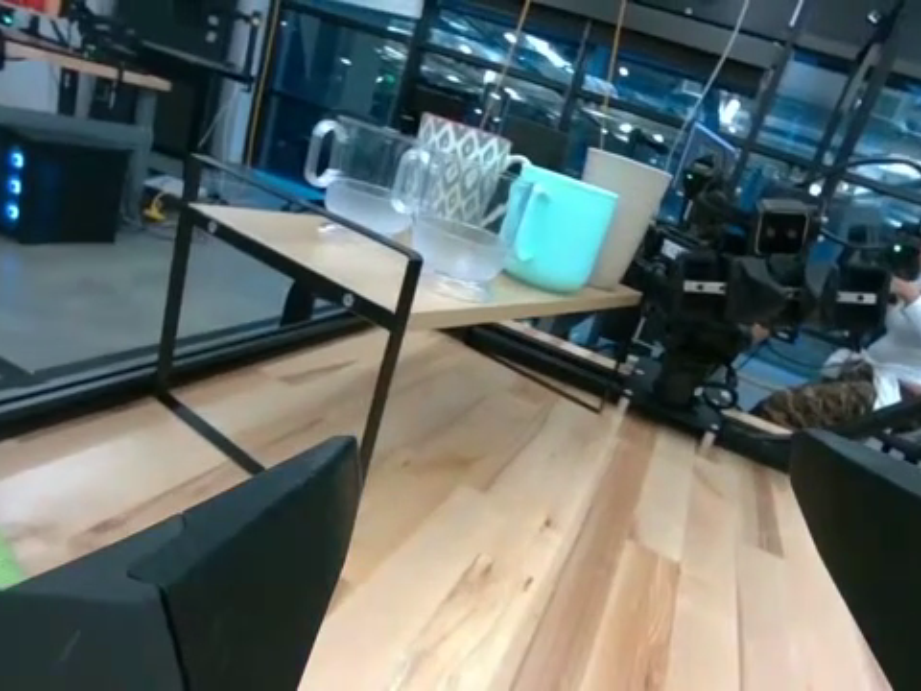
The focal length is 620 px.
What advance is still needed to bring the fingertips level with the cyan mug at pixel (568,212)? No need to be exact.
40 cm.

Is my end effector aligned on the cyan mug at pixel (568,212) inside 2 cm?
No.

